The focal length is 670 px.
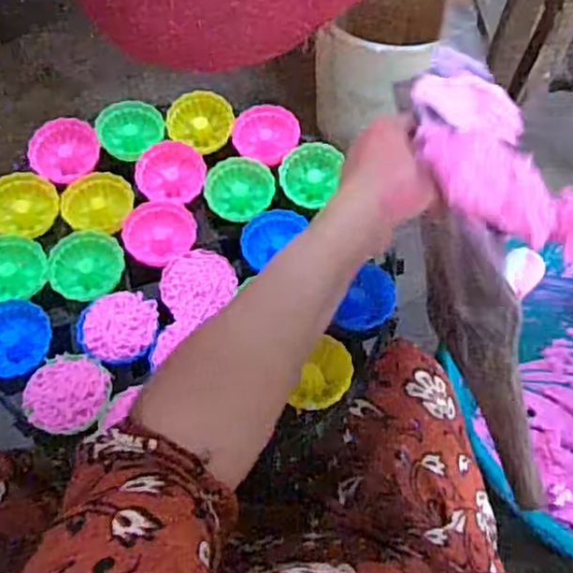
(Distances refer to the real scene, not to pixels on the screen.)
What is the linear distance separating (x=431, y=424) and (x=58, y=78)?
0.973 metres

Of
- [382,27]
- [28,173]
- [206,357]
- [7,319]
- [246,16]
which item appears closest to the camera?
[206,357]

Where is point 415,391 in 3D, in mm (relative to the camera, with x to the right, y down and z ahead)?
(130, 105, 671)

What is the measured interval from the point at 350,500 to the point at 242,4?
24.20 inches

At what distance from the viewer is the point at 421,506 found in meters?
0.611

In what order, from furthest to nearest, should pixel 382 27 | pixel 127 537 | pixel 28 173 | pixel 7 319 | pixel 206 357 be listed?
pixel 382 27 > pixel 28 173 > pixel 7 319 > pixel 206 357 > pixel 127 537

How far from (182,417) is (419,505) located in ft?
1.068

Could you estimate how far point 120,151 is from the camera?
0.614 meters

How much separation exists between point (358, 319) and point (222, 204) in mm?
165

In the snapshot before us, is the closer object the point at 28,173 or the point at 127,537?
the point at 127,537

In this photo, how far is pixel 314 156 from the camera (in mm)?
611

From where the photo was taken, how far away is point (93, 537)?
0.301 m

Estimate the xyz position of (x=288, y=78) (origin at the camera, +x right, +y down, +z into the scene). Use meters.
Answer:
(0.003, -0.389, 1.237)

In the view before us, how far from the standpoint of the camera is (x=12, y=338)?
524 millimetres

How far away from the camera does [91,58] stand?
1.249 m

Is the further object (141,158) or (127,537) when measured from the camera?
(141,158)

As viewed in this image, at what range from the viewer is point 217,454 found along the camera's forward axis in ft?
1.232

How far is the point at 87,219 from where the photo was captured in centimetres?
58.1

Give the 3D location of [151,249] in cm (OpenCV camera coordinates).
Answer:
(-11.7, -3.2, 57.7)

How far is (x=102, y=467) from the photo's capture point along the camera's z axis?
35.3 centimetres

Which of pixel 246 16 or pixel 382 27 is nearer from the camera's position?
pixel 246 16

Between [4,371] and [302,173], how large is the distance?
0.988 feet

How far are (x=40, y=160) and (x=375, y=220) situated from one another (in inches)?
13.74
